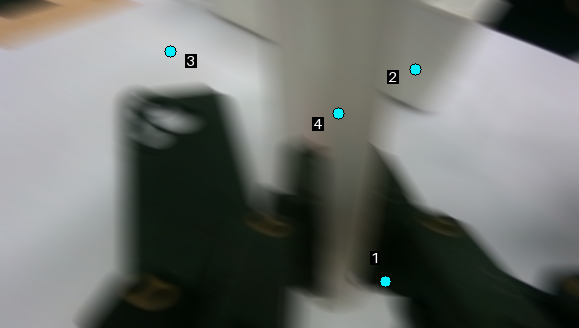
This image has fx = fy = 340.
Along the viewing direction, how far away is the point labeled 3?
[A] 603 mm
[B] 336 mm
[B] 336 mm
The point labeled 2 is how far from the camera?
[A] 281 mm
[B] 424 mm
[A] 281 mm
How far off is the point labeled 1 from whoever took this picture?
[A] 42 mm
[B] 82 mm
[B] 82 mm
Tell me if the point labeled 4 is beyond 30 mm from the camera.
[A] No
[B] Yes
[B] Yes
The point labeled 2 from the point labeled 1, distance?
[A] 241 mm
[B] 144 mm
[A] 241 mm
